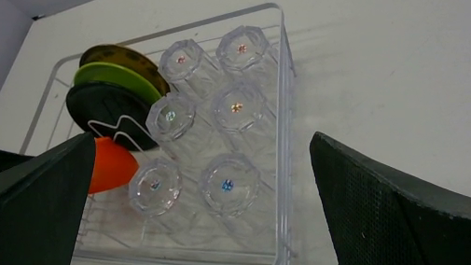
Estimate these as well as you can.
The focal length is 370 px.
(1) After the gripper moves 50 cm in its pointing direction, are the fingertips short of the point level with the green plate @ column 97, row 71? Yes or no?
Solution: no
(2) which direction should the gripper slide sideways so it gets closer to the green plate @ column 97, row 71?
Solution: left
(3) Determine whether the gripper lies to the right or left of the black plate @ column 99, row 101 in image coordinates.
Solution: right
